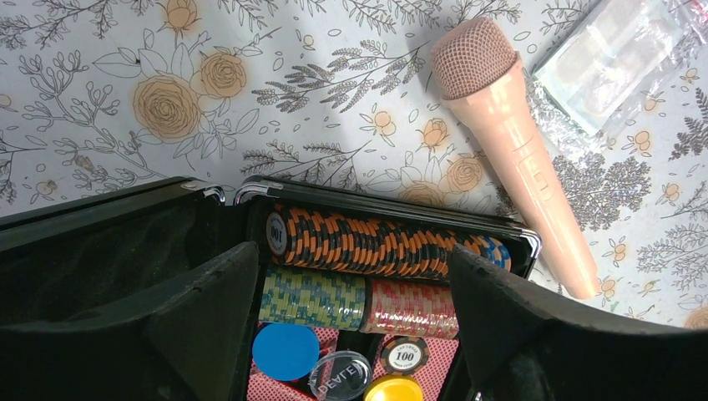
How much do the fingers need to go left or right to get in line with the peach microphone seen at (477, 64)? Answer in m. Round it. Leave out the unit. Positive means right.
+0.07
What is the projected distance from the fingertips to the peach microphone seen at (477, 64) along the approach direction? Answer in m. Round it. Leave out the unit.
0.10
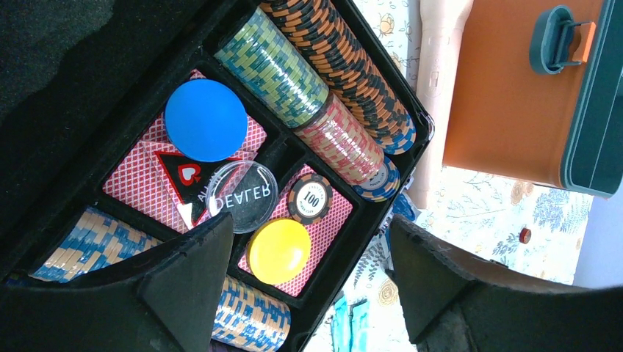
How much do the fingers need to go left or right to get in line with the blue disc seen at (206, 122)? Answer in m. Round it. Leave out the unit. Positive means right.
-0.06
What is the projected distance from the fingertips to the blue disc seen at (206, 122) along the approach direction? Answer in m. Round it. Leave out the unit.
0.07
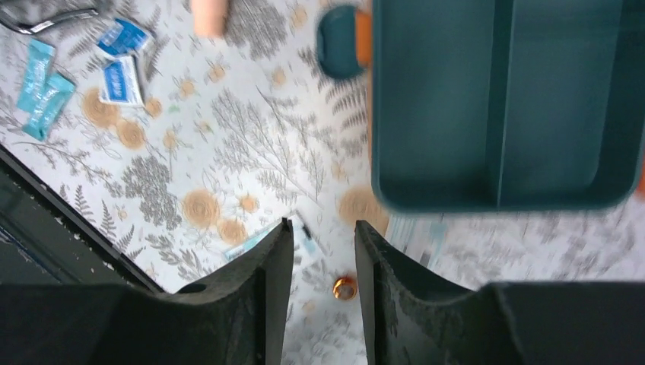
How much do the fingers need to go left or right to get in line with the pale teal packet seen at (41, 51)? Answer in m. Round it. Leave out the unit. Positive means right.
-0.29
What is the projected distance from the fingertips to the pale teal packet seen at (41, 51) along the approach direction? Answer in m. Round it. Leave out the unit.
0.23
